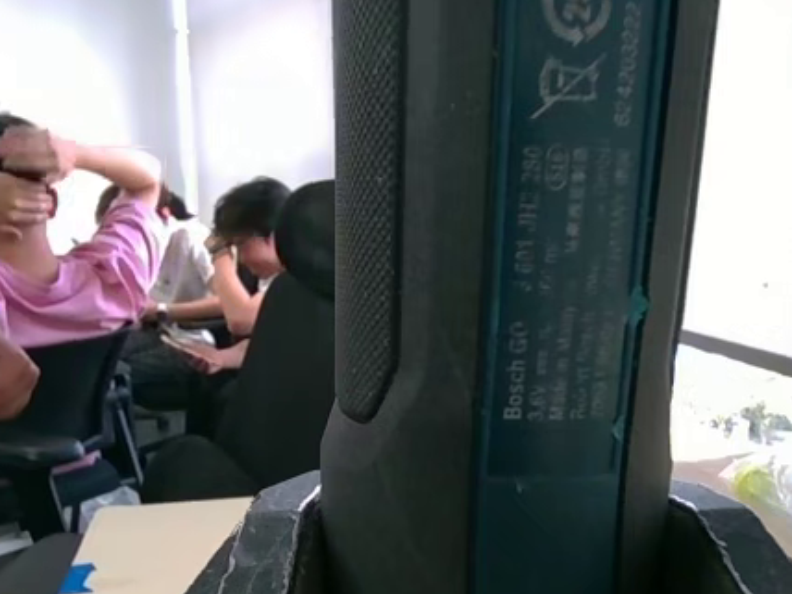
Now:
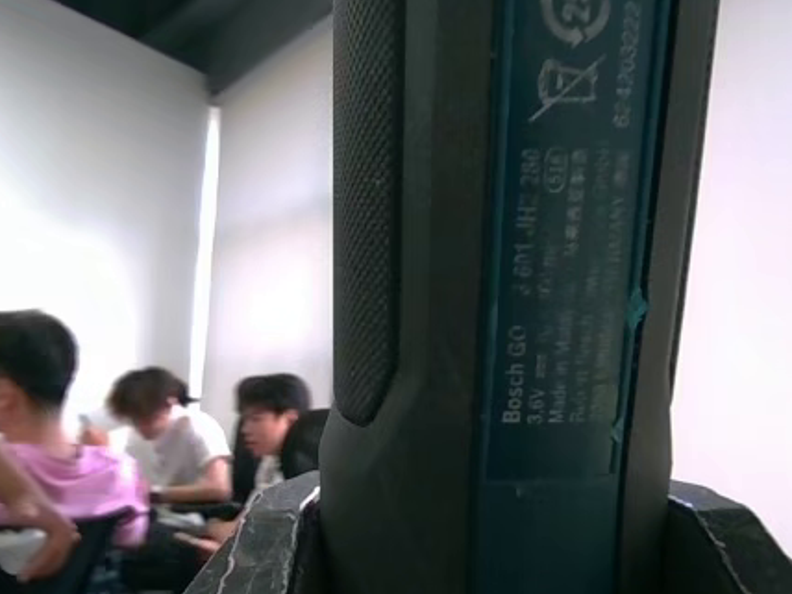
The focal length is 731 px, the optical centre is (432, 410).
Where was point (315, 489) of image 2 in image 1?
on the gripper
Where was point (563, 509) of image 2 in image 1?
on the gripper
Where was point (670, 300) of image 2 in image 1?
on the gripper
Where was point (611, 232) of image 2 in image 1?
on the gripper
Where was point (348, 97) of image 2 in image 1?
on the gripper
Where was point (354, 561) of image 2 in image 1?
on the gripper
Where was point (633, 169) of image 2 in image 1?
on the gripper
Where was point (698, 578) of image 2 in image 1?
on the gripper
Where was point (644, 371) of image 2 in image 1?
on the gripper
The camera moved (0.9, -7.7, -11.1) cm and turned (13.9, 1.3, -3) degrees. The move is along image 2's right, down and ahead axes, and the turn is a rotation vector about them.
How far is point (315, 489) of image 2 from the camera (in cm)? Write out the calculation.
Match in image 1: it moves with the camera, so can't triangulate
Depth ≈ 8.1 cm
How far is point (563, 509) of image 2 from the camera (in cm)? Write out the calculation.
Match in image 1: it moves with the camera, so can't triangulate
Depth ≈ 6.7 cm
